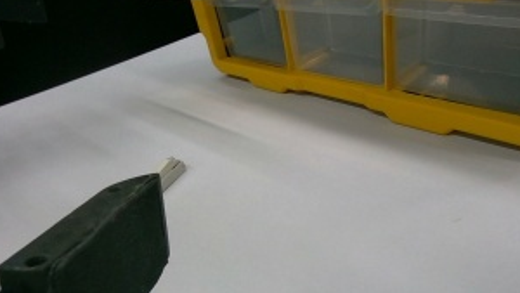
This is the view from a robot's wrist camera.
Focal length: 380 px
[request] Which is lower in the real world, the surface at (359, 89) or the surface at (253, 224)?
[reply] The surface at (253, 224).
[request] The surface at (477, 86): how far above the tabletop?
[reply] 3.9cm.
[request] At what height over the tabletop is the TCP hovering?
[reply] 10.0cm.
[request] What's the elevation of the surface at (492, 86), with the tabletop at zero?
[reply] 4.1cm.
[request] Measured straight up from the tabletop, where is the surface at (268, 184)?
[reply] 0.0cm.
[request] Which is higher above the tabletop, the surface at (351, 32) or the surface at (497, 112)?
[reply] The surface at (351, 32).
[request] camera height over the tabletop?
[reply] 17.0cm.
